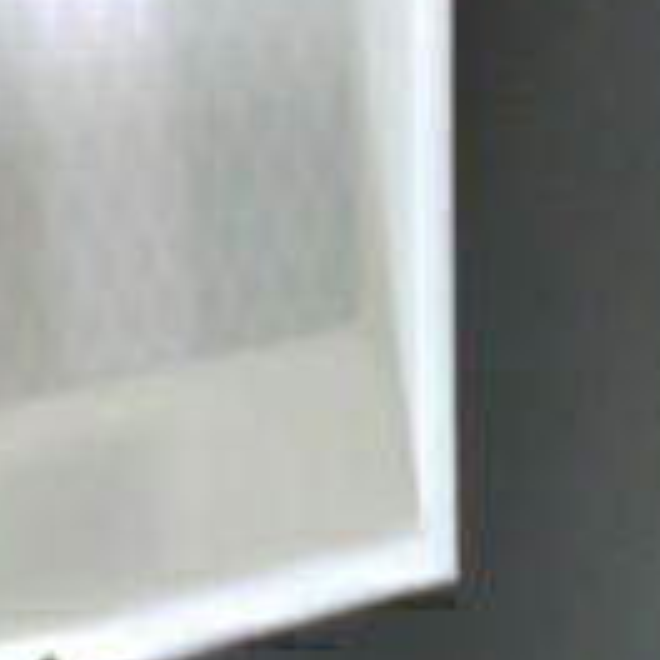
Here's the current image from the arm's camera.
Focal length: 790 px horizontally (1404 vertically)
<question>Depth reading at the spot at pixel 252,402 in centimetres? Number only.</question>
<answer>13.0</answer>
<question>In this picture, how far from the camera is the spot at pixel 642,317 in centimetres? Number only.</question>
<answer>15.0</answer>
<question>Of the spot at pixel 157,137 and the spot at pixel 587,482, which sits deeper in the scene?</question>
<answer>spot at pixel 587,482</answer>
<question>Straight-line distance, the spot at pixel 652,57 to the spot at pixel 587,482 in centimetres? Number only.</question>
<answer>4.8</answer>
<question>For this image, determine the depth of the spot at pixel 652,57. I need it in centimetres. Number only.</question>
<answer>13.8</answer>
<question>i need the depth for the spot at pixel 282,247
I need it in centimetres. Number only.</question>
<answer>13.6</answer>
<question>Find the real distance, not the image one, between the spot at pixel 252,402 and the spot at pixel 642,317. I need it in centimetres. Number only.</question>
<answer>7.5</answer>
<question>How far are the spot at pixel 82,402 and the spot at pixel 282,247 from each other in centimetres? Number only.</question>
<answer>3.7</answer>
